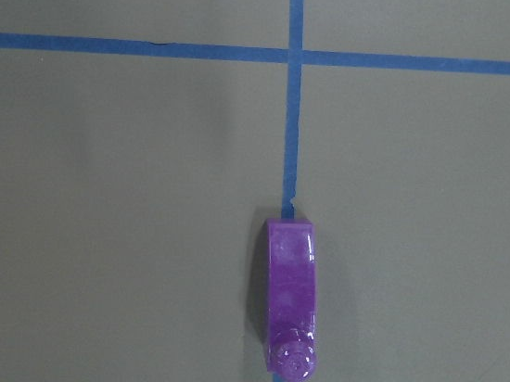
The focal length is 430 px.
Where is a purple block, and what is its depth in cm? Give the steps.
Pixel: (292, 266)
Edges: (268, 300), (315, 300)
Apparent size = 315 − 268 = 47 px
Actual size ≈ 3.1 cm
Distance = focal length × actual size ÷ apparent size = 430 × 3.1 ÷ 47 = 28.4 cm
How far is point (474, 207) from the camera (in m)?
0.324
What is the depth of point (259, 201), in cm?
31.2
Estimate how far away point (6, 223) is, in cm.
29.8
